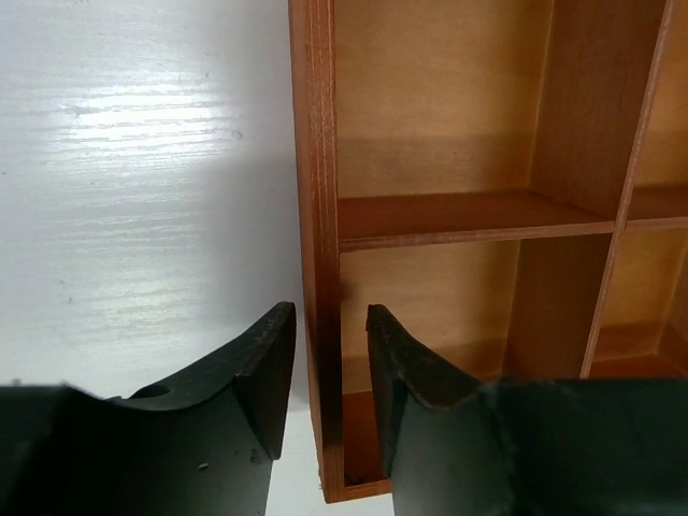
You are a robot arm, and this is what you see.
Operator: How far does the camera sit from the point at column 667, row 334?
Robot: Roughly 20.4 centimeters
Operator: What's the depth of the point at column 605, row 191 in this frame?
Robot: Roughly 13.2 centimeters
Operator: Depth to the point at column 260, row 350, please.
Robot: Roughly 10.1 centimeters
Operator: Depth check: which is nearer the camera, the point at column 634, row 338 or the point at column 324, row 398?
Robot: The point at column 324, row 398
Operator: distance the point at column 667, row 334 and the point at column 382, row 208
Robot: Roughly 16.7 centimeters
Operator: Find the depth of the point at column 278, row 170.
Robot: Roughly 14.5 centimeters
